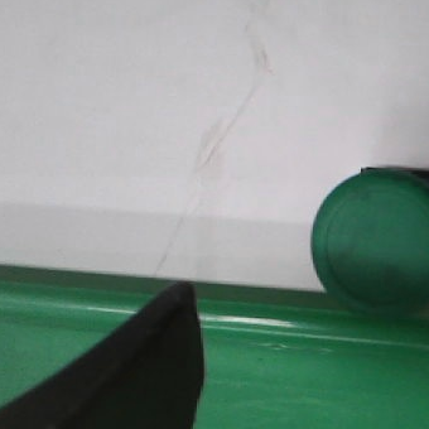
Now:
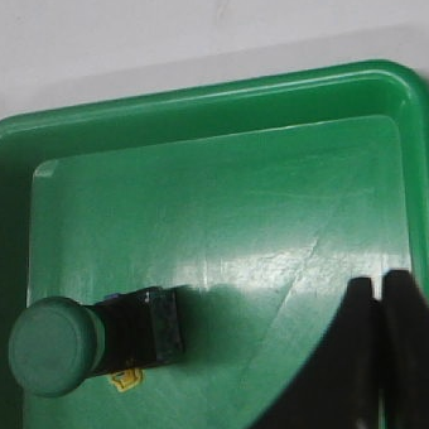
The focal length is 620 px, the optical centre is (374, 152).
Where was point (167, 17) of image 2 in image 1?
[127, 145]
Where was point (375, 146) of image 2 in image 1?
[402, 406]
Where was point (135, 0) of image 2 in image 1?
[82, 108]
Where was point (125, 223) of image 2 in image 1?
out of view
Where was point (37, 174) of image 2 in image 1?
out of view
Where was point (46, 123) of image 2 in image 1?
out of view
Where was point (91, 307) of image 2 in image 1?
out of view
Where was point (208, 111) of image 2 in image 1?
hidden
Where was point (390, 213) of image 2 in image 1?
out of view
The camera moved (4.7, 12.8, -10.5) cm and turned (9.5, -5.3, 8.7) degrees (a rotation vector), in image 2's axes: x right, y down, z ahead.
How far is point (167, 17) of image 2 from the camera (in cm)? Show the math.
In image 1: (127, 145)
Lens distortion: small
With the camera's turn undone = (127, 145) rotated by (-9.5, 5.3, -8.7) degrees = (197, 280)
Parallax in y = 280 - 17 = 263 px
Pixels from centre = 280 - 152 = 128 px
Depth = (focal length * move down - pixels from centre * move ahead) / parallax = (620 * 12.8 - 128 * (-10.5)) / 263 = (7936 - (-1344)) / 263 = 9280 / 263 = 35.3 cm
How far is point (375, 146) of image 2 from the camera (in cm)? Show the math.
In image 1: (402, 406)
Lens distortion: small
With the camera's turn undone = (402, 406) rotated by (-9.5, 5.3, -8.7) degrees = (515, 527)
Parallax in y = 527 - 146 = 381 px
Pixels from centre = 527 - 152 = 375 px
Depth = (focal length * move down - pixels from centre * move ahead) / parallax = (620 * 12.8 - 375 * (-10.5)) / 381 = (7936 - (-3937.5)) / 381 = 11873.5 / 381 = 31.2 cm
